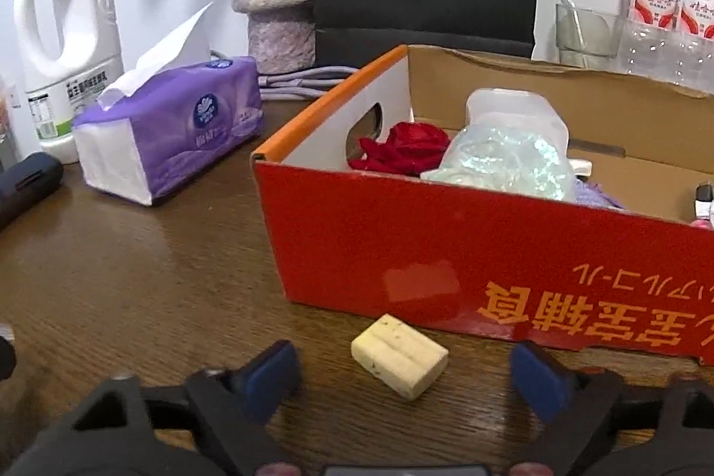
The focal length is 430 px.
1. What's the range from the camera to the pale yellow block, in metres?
0.150
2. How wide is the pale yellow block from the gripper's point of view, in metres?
0.023
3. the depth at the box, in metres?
0.139
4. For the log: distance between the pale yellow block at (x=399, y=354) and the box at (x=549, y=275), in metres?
0.059
